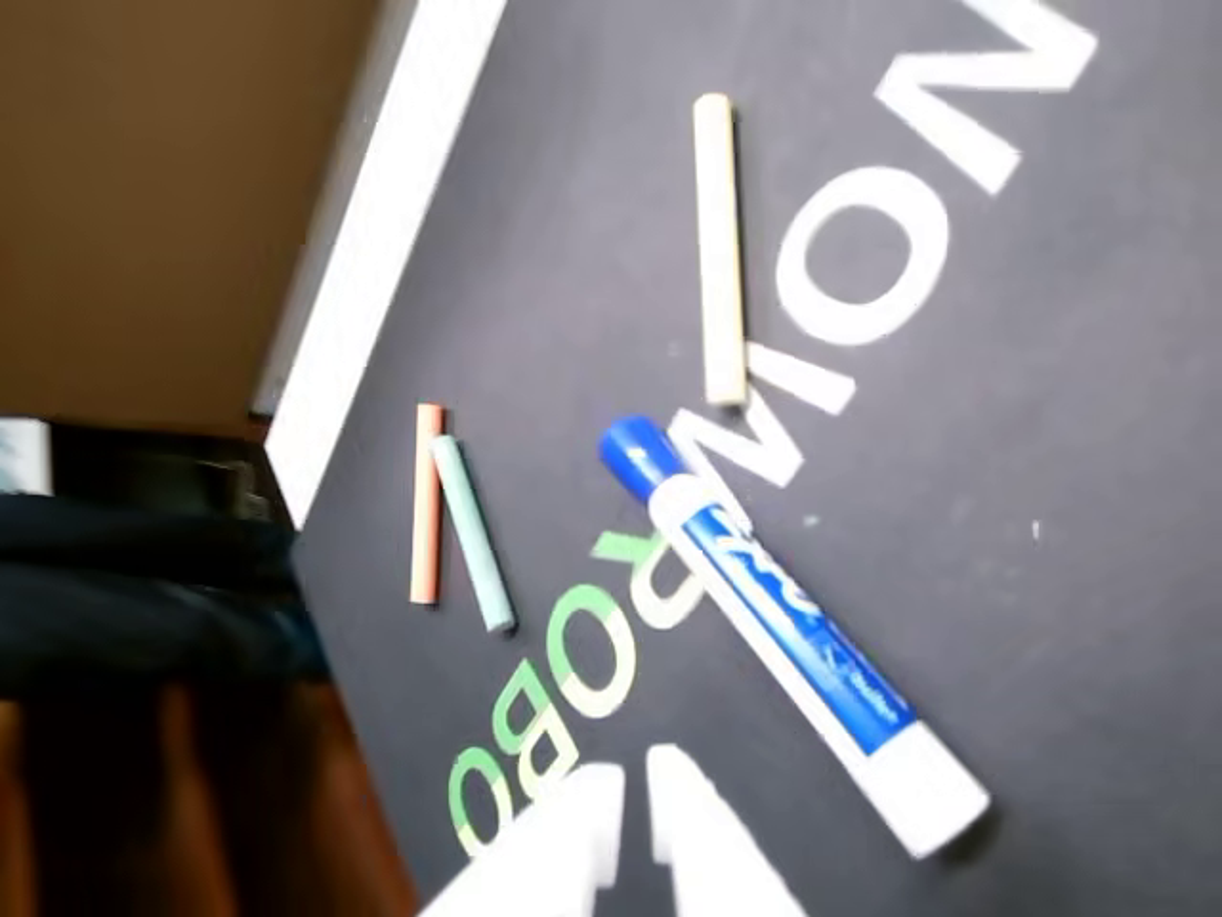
From this photo, how wide is the marker at (927, 797) (centimetres)? Format: JSON
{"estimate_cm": 1.8}

So how long's the marker at (927, 797) (centimetres)? Format: JSON
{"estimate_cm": 11.7}

